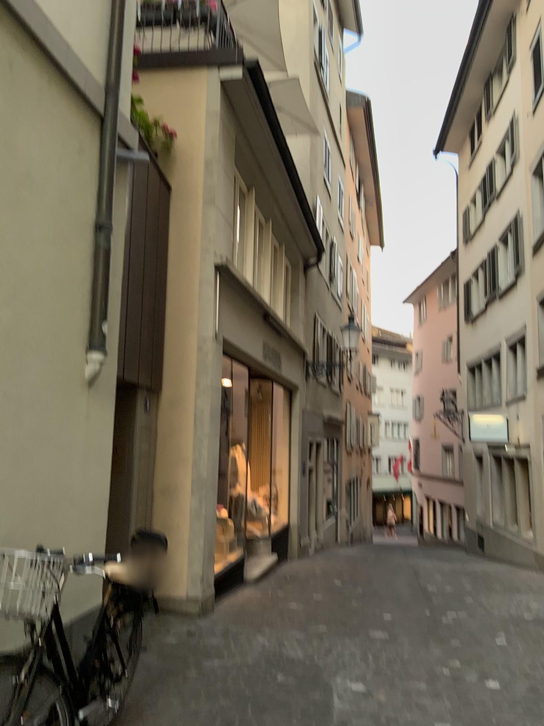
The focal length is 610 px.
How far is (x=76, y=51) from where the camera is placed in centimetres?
372

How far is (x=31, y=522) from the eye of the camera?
125 inches

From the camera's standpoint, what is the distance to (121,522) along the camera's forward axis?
4.28 m

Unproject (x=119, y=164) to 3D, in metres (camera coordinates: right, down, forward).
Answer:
(-1.04, -1.32, 4.08)

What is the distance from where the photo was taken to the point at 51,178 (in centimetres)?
341

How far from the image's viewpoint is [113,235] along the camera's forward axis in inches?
160

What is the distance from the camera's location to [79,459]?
12.2 ft

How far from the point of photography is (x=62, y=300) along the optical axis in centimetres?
354

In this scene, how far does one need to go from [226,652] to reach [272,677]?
528 mm

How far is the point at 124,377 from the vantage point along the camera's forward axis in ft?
14.0

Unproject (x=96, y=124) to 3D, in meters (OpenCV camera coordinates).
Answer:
(-1.16, -1.55, 3.99)

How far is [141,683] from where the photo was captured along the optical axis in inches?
164

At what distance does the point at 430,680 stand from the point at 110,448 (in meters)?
2.92

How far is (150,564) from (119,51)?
3423 mm

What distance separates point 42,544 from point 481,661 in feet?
11.8

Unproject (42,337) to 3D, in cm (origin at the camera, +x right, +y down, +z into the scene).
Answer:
(-126, -13, 331)
